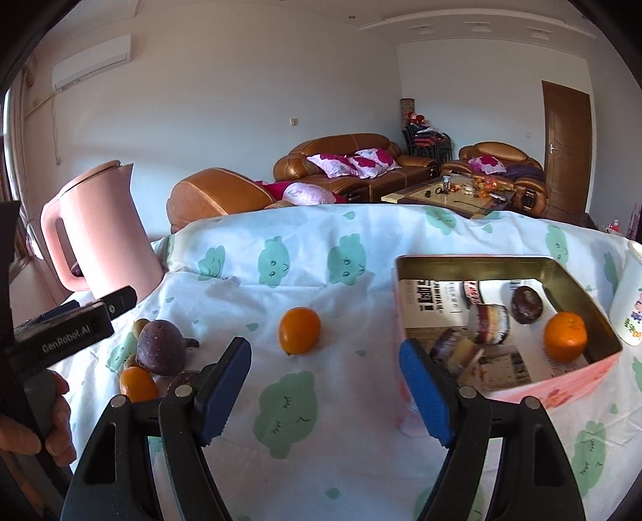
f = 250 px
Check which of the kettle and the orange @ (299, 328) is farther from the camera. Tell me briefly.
My answer is the kettle.
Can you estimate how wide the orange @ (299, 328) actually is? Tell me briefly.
I'd say 3.3 cm.
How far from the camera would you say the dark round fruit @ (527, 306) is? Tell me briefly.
Its depth is about 17.0 cm.
